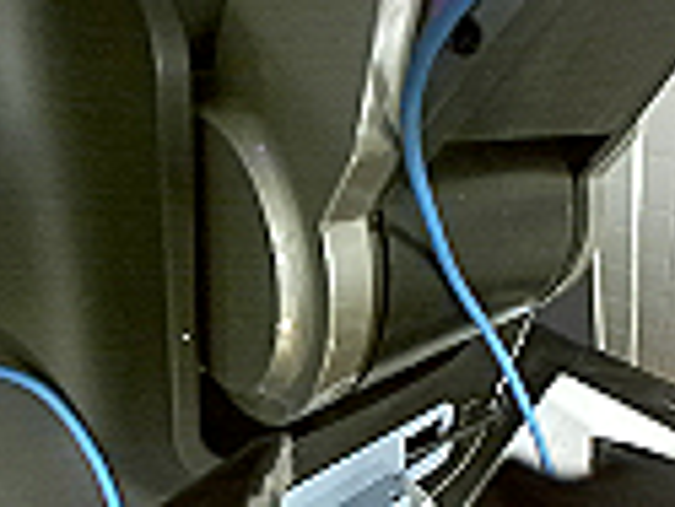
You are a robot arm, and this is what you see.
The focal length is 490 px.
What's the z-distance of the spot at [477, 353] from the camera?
Roughly 14.3 inches
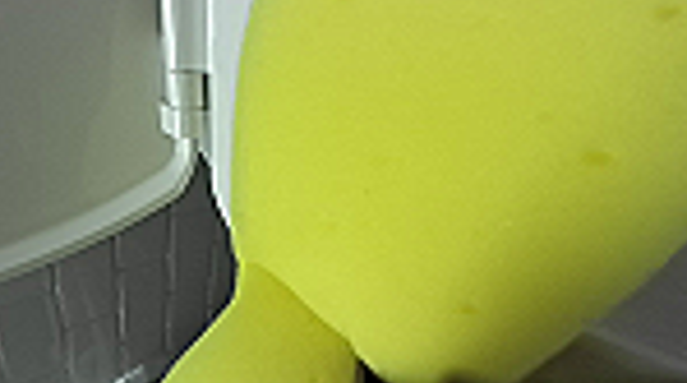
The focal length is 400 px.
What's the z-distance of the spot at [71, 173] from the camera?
Roughly 9.1 inches
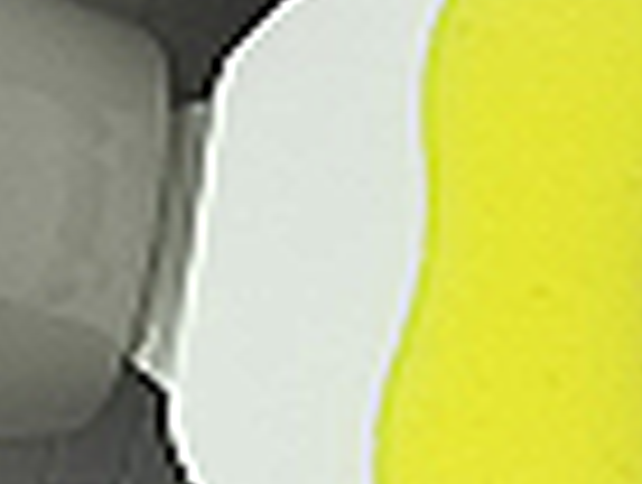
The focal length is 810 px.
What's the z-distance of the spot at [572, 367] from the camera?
Roughly 9.5 inches
